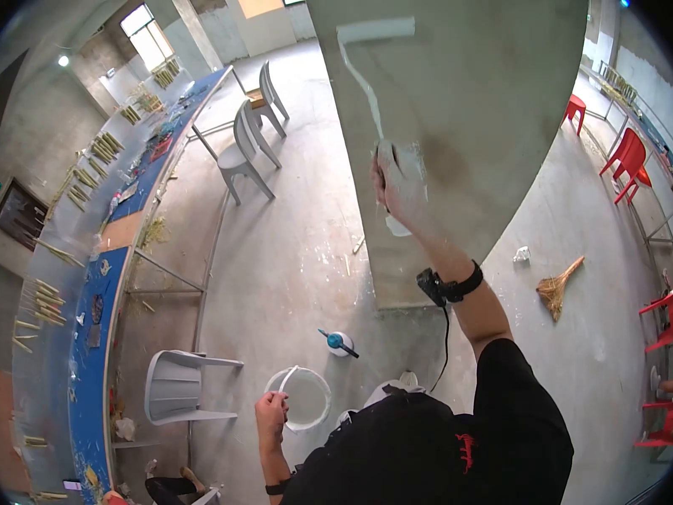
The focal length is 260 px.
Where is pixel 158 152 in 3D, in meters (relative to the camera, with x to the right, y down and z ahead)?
(-1.387, -0.813, 1.577)

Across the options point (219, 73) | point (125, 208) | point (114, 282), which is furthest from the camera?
point (219, 73)

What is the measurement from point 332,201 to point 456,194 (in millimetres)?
1561

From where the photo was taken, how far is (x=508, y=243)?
1626 millimetres

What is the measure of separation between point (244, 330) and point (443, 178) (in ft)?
5.30

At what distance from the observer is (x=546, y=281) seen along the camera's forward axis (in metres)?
1.42

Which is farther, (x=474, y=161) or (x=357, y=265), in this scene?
(x=357, y=265)

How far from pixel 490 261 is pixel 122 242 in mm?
2498

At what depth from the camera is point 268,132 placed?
2680mm

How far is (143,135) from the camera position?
1.84 metres

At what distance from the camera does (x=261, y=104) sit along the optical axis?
7.526 feet

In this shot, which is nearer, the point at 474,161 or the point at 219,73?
the point at 474,161

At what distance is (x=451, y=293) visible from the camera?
1.213ft

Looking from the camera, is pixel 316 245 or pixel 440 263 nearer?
pixel 440 263

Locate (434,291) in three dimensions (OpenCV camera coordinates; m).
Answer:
(0.168, 0.064, 0.417)

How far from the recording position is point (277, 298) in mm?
1782

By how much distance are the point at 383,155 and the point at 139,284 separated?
9.037 ft

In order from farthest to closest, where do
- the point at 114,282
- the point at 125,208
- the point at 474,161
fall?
the point at 125,208 > the point at 114,282 > the point at 474,161

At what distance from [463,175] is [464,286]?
31.8cm

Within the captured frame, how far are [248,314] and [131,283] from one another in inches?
62.82

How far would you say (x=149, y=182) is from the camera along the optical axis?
55.16 inches

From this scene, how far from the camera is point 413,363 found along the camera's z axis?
140.9 centimetres

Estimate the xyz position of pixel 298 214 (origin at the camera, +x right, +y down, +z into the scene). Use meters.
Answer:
(-0.305, -0.307, 2.048)
